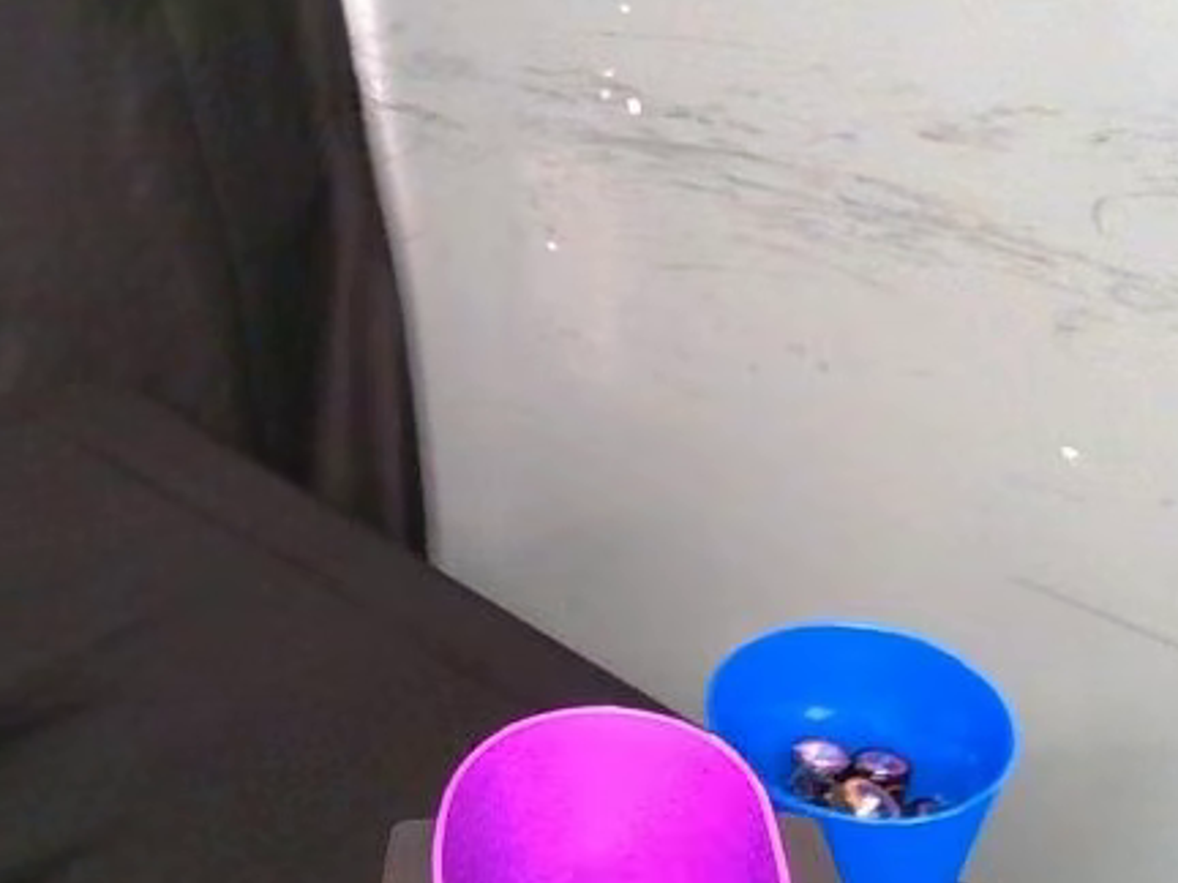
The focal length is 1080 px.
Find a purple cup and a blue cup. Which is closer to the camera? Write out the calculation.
Purple cup: at (612, 878), depth ≈ 17.2 cm
Blue cup: at (860, 688), depth ≈ 25.5 cm
Depths: 17.2 < 25.5
Closer to the camera: purple cup
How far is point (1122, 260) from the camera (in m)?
0.511
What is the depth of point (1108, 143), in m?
0.494
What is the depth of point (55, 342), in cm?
80.2
